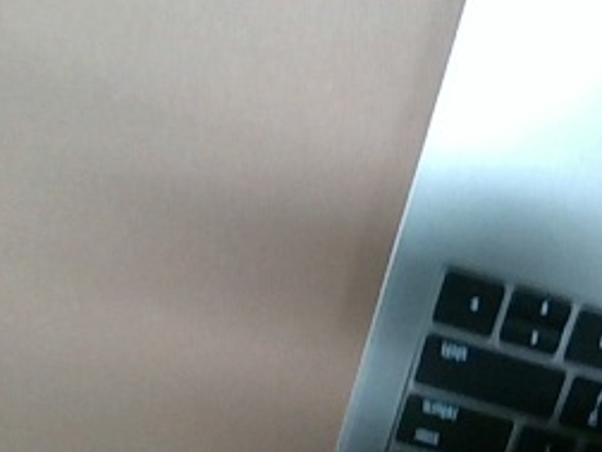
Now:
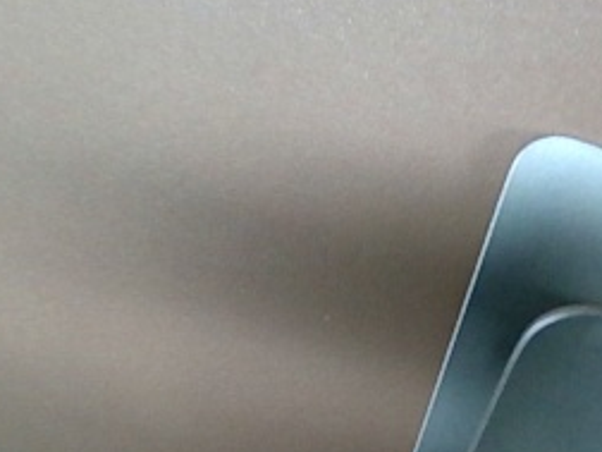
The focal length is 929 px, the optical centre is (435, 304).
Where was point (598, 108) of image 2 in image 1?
out of view
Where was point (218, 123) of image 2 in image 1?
out of view
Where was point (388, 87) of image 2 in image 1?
out of view
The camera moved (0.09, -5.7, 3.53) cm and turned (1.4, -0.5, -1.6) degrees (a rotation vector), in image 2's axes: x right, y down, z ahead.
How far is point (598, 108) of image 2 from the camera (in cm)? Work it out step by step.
In image 1: out of view, so can't triangulate
Estimated depth ≈ 20.1 cm
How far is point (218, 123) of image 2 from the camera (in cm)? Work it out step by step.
In image 1: out of view, so can't triangulate
Estimated depth ≈ 20.2 cm
